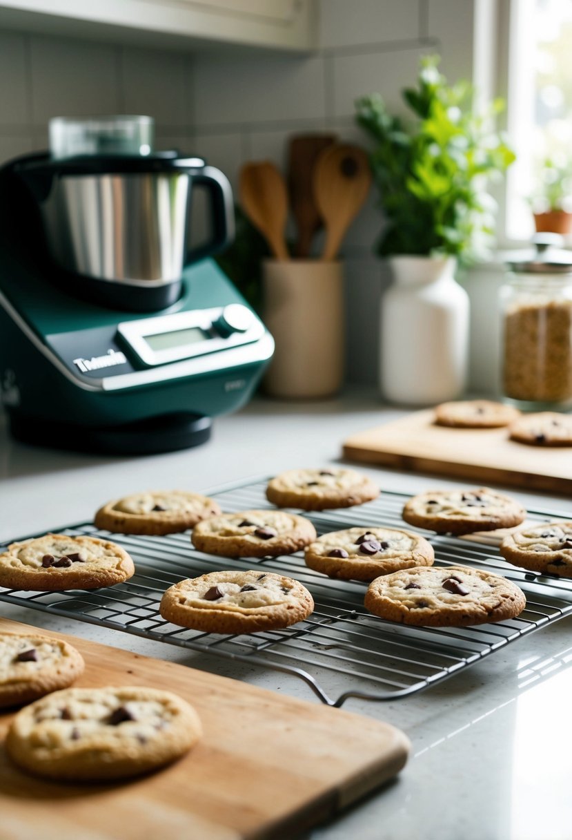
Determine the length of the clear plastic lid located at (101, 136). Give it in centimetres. About 9.7 centimetres.
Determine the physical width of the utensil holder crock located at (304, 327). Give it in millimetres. About 80 millimetres.
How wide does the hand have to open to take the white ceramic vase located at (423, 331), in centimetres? About 8.8 centimetres.
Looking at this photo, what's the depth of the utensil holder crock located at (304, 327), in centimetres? About 167.1 centimetres.
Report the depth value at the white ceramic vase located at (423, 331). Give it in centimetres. About 160.8 centimetres.
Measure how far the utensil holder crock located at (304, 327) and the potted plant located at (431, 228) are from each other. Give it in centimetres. About 17.1 centimetres.
